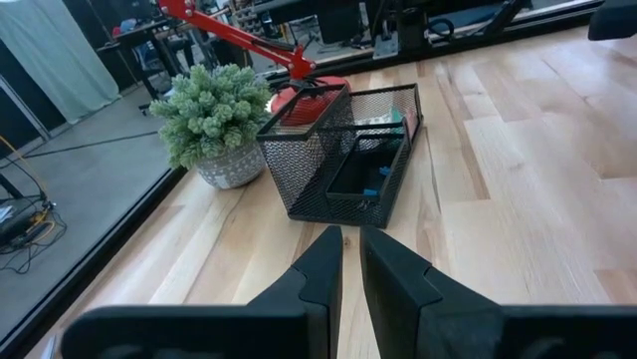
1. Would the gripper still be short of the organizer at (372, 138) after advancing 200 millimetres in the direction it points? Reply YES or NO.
YES
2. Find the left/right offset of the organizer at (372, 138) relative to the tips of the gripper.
49 millimetres to the right
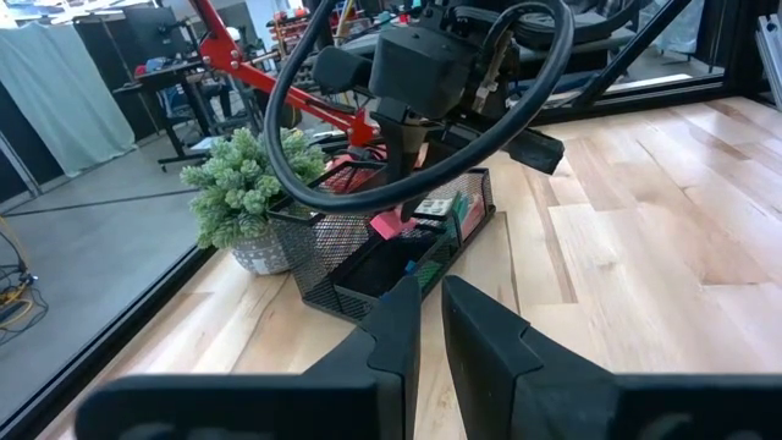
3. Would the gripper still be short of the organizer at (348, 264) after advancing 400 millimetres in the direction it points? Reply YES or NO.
NO
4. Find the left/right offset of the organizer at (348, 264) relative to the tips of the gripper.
52 millimetres to the left
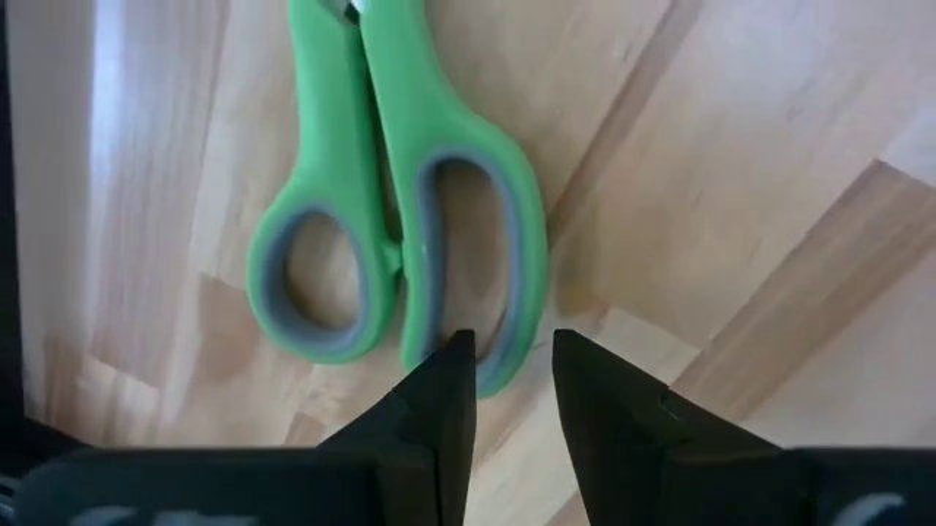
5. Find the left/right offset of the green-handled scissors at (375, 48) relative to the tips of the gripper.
27 millimetres to the left
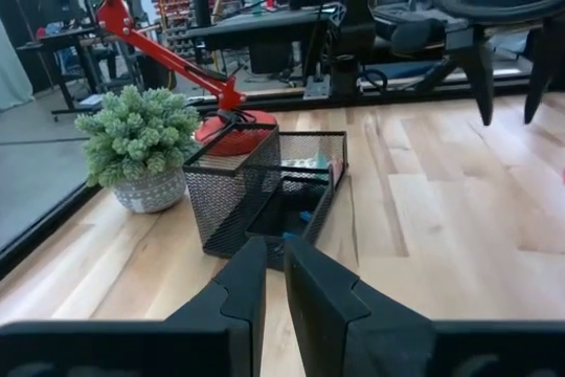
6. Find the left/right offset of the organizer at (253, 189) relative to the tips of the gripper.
1 millimetre to the left
